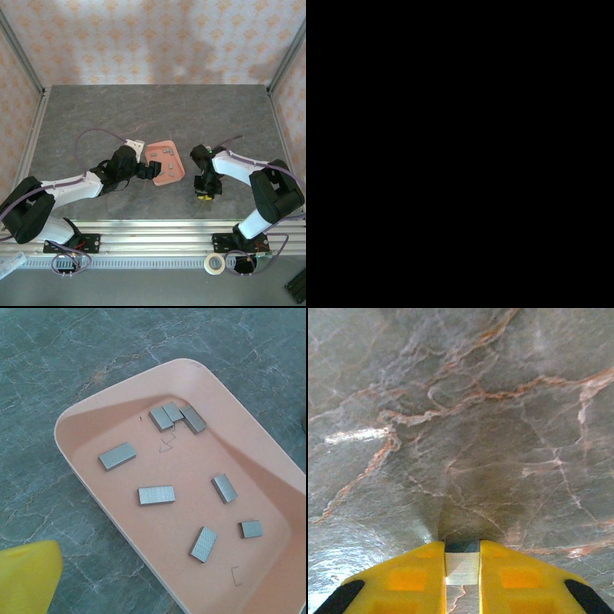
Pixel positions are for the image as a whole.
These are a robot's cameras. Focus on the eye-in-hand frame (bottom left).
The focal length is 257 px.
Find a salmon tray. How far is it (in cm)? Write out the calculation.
Position in the image: (94, 415)
Opposite edges: (135, 549), (273, 439)
Size in pixels = √((273 − 135)² + (549 − 439)²) = 176 px
Physical size ≈ 12.9 cm
Distance = focal length × physical size / size in pixels = 257 × 12.9 / 176 = 18.8 cm
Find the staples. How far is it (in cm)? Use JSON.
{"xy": [156, 495], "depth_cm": 18.8}
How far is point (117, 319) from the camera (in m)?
0.26
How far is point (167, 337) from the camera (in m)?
0.27
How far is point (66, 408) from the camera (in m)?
0.20
